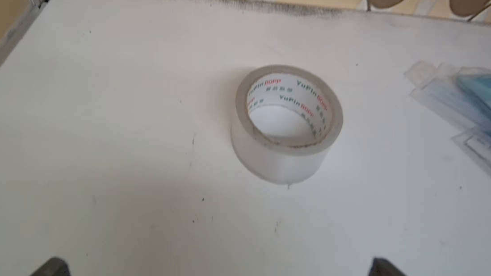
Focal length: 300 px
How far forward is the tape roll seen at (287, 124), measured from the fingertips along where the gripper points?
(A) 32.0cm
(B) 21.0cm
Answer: B
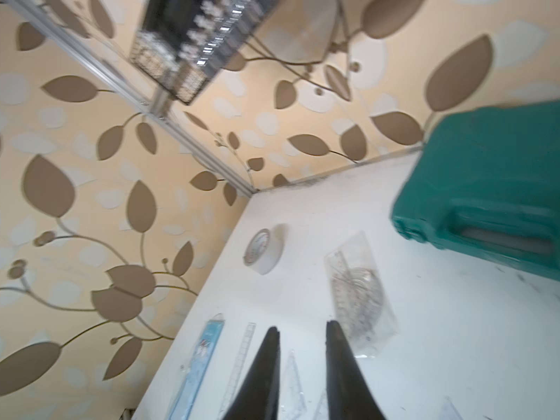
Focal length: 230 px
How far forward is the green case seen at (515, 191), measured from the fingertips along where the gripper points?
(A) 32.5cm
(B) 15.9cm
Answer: B
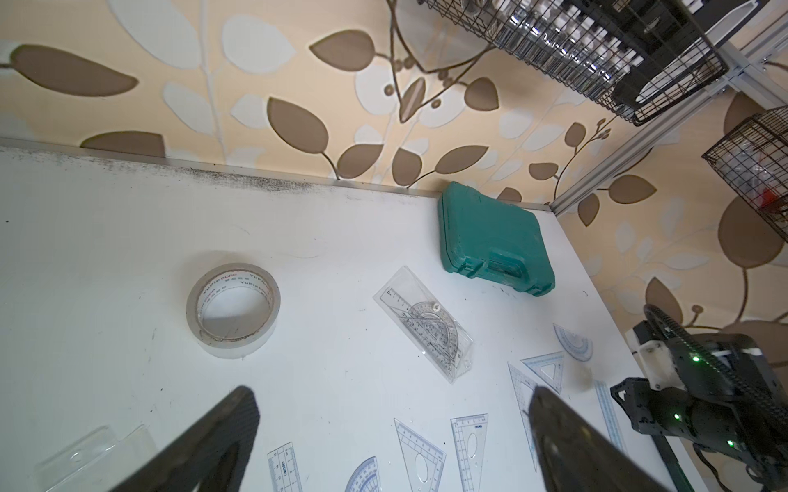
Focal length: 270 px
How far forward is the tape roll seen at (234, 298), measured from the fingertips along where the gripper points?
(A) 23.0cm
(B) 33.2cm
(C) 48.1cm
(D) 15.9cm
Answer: A
